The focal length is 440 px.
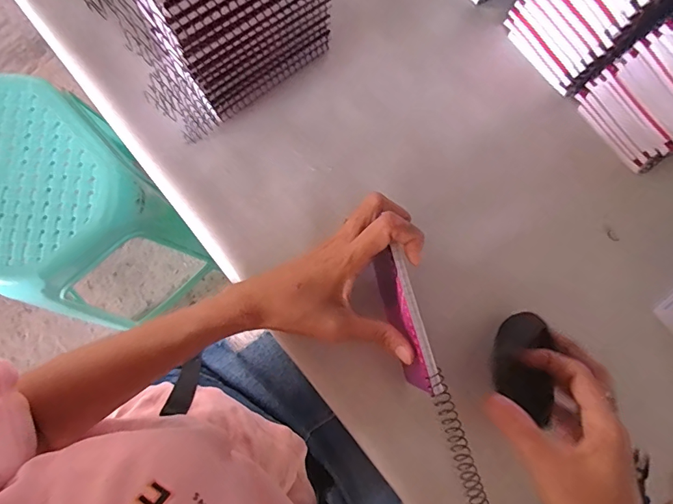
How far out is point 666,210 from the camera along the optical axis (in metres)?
0.427

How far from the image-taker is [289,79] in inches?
16.00

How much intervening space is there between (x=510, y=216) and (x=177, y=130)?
12.29 inches

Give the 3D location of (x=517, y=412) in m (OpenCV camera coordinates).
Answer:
(0.122, 0.110, 0.309)

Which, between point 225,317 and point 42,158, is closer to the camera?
point 225,317

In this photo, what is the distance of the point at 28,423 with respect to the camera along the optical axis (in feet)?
0.965

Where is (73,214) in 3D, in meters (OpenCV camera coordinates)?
(-0.379, -0.054, 0.604)

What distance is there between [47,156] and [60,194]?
0.059m

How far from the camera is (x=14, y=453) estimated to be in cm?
26.5

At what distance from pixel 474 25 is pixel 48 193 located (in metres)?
0.592

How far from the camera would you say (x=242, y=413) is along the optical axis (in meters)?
0.433

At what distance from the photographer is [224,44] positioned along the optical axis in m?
0.315

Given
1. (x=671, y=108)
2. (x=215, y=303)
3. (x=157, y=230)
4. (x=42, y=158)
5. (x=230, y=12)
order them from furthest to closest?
(x=157, y=230)
(x=42, y=158)
(x=671, y=108)
(x=215, y=303)
(x=230, y=12)

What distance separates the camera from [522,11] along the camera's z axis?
0.413m

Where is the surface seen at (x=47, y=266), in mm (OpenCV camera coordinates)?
(-410, 21, 590)

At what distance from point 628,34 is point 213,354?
19.76 inches

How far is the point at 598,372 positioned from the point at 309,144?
295mm

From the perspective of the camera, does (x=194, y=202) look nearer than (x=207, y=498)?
No

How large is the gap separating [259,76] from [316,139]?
0.244 ft

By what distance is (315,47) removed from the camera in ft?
1.304

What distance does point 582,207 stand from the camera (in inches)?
16.76

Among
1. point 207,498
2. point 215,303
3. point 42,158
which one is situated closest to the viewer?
point 207,498

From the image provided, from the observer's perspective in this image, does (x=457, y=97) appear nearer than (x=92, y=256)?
Yes
